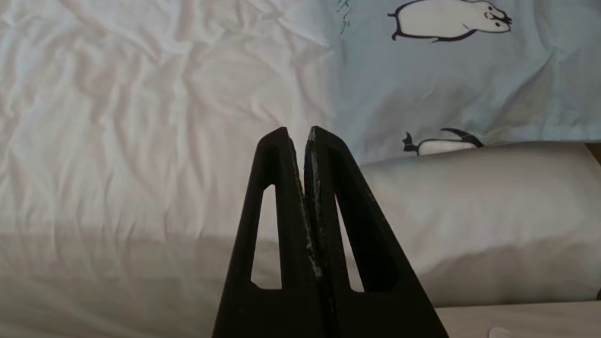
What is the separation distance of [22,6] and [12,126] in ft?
0.779

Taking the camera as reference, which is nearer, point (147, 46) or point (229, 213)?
point (229, 213)

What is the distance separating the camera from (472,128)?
1.669 ft

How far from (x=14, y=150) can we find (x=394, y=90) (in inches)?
15.31

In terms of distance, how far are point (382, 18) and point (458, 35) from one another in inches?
3.37

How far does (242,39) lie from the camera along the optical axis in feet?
2.165

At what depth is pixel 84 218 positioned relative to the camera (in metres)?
0.470

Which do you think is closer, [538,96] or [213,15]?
[538,96]

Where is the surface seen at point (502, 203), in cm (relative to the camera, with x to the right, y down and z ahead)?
(21.8, 3.8, 55.4)

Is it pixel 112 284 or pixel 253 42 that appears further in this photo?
pixel 253 42

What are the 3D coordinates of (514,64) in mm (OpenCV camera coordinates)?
(210, -104, 503)

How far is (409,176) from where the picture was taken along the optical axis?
55.9 cm

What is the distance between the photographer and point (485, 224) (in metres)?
0.546

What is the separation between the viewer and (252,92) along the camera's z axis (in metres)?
0.592

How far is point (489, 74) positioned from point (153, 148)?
35.0cm

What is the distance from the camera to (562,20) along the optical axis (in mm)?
527

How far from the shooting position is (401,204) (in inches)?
21.25

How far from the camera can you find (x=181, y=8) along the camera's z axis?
2.262 feet

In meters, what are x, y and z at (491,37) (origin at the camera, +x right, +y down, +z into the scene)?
(0.189, -0.132, 0.506)

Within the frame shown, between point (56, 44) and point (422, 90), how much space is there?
1.456ft

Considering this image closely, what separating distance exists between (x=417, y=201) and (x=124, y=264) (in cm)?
31.5
